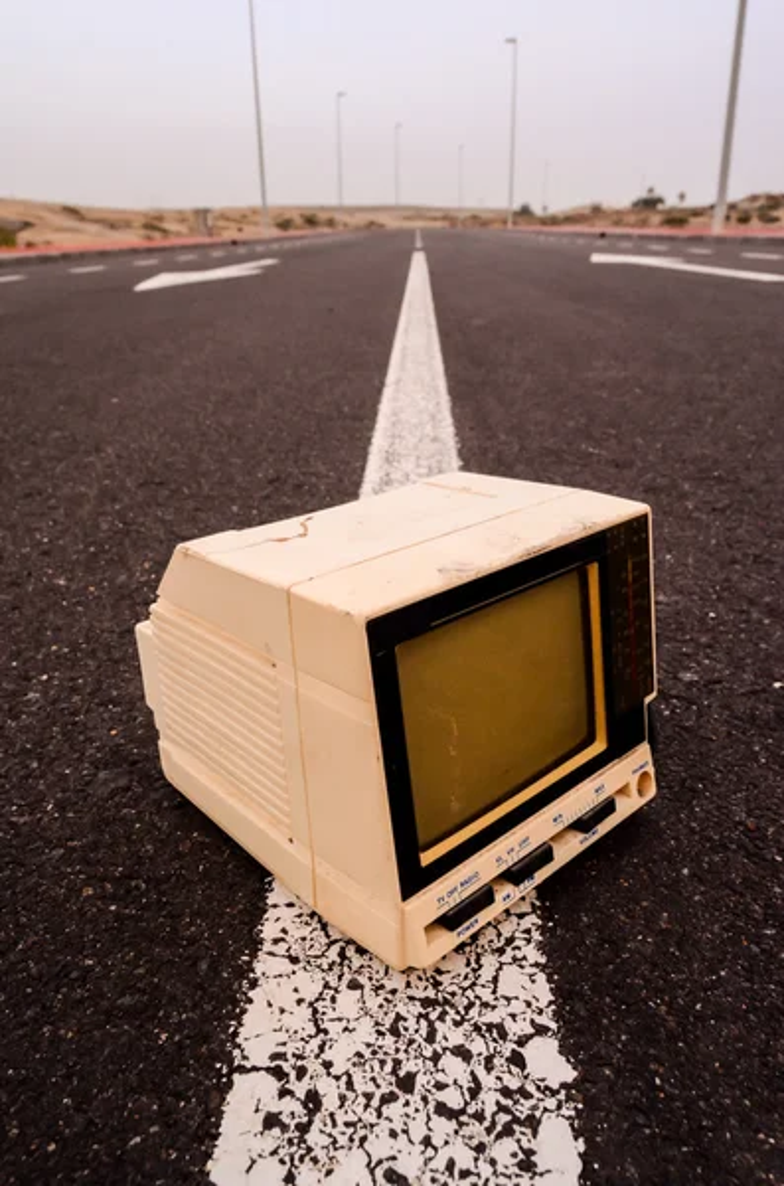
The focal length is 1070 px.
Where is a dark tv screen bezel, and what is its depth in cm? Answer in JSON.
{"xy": [392, 698], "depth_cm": 38.6}
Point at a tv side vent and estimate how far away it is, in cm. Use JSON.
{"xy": [222, 710], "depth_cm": 47.5}
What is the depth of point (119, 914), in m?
0.449
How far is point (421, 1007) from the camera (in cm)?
41.3
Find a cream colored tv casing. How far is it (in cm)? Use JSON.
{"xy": [314, 694], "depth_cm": 40.2}
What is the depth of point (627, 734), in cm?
49.4
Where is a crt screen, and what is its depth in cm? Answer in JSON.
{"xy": [494, 702], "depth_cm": 44.7}
